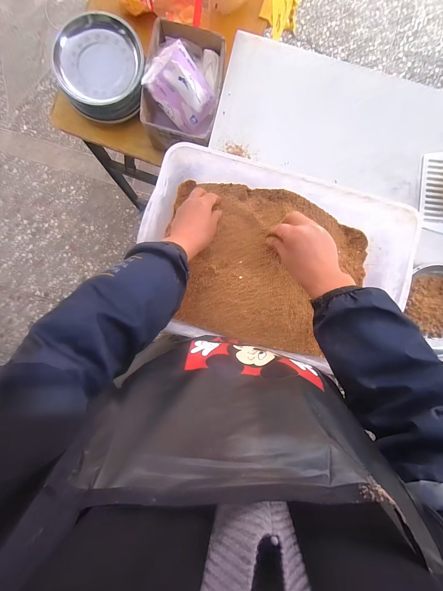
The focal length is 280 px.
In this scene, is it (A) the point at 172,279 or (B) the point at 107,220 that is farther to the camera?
(B) the point at 107,220

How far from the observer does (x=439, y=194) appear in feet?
1.919

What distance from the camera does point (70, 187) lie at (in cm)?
143.6

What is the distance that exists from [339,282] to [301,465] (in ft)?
0.764

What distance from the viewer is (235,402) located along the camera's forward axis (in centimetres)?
24.0

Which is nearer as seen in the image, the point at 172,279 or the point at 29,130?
the point at 172,279

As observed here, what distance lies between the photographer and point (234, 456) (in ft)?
0.619

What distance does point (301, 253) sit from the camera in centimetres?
36.5

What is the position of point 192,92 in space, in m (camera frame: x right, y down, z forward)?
(-0.058, -0.406, 0.562)

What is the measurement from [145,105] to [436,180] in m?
0.628

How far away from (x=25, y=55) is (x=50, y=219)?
37.66 inches

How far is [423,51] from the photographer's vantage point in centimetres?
143.7

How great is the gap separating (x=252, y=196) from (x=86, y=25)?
20.58 inches

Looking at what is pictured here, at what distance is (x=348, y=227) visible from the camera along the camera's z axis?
0.543m

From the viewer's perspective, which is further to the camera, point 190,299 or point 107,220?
point 107,220

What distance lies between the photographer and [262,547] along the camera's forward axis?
141 mm

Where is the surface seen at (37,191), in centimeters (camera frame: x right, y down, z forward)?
(-95.1, -53.9, 145.1)

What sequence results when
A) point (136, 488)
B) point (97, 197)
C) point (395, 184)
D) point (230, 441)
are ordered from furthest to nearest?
point (97, 197), point (395, 184), point (230, 441), point (136, 488)

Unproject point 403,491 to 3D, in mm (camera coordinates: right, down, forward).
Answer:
(140, 151, 216)

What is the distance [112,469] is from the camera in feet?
0.570

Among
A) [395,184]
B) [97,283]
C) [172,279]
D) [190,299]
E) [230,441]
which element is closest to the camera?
[230,441]

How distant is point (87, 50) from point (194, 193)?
1.617ft

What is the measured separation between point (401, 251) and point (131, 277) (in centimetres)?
40.6
